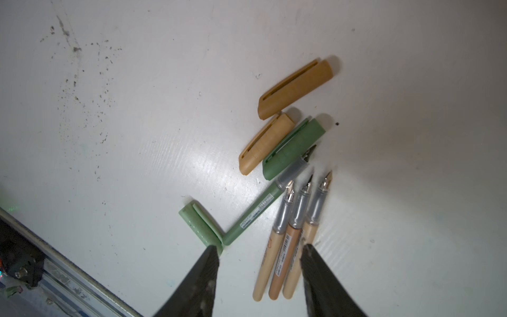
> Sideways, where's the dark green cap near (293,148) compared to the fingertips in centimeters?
2.7 cm right
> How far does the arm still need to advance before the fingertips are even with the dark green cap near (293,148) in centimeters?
Approximately 6.0 cm
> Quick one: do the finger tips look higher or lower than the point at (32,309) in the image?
Higher
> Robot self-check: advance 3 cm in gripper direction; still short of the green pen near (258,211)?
Yes
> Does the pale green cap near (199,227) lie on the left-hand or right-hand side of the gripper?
Left
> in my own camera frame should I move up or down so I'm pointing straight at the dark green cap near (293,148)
Up
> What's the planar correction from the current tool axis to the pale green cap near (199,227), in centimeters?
5.7 cm left, then 5.0 cm down
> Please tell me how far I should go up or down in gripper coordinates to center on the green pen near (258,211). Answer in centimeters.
2.3 cm down
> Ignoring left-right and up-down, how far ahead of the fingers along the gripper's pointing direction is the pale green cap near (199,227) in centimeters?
Approximately 6.2 cm
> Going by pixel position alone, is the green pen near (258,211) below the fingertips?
No
